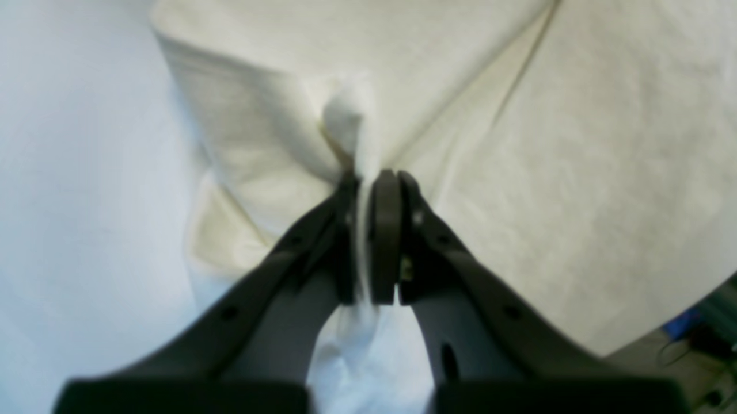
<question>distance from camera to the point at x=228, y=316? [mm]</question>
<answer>63</answer>
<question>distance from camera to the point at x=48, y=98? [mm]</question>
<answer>105</answer>
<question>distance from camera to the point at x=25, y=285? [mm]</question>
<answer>138</answer>
